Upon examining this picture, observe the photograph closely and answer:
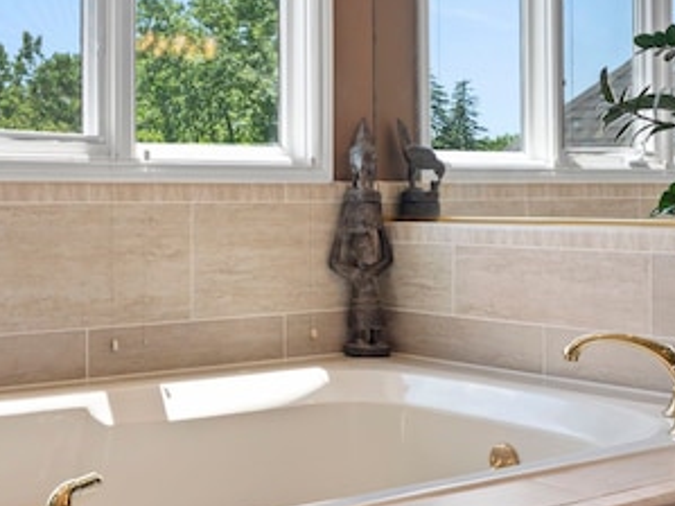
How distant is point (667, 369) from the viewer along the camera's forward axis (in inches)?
105

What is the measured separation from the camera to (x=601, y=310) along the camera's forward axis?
9.44ft

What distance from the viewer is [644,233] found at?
2775 mm

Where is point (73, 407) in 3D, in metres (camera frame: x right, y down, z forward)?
(-0.57, 0.33, 2.54)

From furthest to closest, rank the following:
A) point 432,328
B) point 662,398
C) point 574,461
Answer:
point 432,328
point 662,398
point 574,461

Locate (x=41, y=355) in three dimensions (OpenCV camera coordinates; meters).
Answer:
(-0.69, 0.24, 2.74)

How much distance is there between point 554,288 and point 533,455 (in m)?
0.53

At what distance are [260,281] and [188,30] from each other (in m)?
0.69

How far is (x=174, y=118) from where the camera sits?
3.08 m

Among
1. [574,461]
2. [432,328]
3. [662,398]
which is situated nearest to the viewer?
[574,461]

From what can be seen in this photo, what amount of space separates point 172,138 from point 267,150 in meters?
0.31

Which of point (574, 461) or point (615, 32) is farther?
point (615, 32)

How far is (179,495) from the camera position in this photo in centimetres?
260

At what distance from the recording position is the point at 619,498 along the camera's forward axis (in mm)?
1778

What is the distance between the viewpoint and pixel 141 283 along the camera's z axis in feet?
9.54

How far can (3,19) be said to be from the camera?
108 inches

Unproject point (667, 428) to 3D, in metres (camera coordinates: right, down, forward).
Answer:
(0.63, 0.33, 2.36)

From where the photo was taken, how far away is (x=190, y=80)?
312 centimetres

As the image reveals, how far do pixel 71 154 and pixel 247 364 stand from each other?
0.72m

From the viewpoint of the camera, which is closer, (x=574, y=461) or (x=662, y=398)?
(x=574, y=461)

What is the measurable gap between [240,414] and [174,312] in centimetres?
37

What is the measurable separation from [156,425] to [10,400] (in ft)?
1.08
